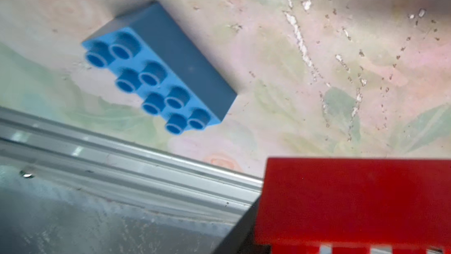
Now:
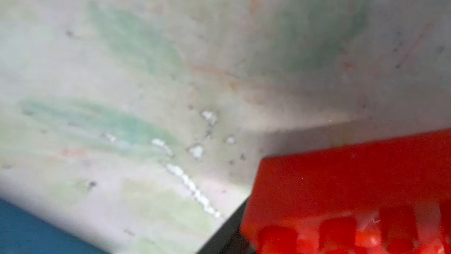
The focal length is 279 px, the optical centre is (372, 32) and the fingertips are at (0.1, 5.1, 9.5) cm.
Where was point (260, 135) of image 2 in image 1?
out of view
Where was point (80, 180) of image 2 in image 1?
[233, 23]
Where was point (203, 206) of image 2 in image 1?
[302, 54]
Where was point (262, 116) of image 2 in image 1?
out of view
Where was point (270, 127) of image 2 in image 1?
out of view
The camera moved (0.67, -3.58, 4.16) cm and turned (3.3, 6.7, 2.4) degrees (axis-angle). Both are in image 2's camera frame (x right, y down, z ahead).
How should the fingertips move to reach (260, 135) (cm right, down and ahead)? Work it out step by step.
Same point in image 1: out of view, so can't triangulate
Estimated depth ≈ 8.0 cm
Right of the camera ≈ -3.2 cm
Down from the camera ≈ 2.8 cm
From the fingertips = (right, down, depth) - fingertips = (-3.2, 2.8, 8.0) - (0.1, 5.1, 9.5) = (-3.3, -2.3, -1.5) cm
Between the fingers? no
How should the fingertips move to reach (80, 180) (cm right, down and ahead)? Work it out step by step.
Same point in image 1: (233, 23)
Lens distortion: small
Corrected for the turn = (233, 23) rotated by (-3.3, -6.7, -2.4) degrees = (190, 46)
Shift in y = 46 - 180 = -134 px
Pixels from centre = 46 - 32 = 14 px
Depth = (focal length · move down - pixels from centre · move ahead) / shift = (279 · (-3.58) - 14 · 4.16) / (-134) = (-998.82 - 58.24) / (-134) = -1057.06 / (-134) = 7.9 cm
Right of the camera ≈ -8.3 cm
Down from the camera ≈ 3.9 cm
From the fingertips = (right, down, depth) - fingertips = (-8.3, 3.9, 7.9) - (0.1, 5.1, 9.5) = (-8.4, -1.2, -1.6) cm
Between the fingers? no
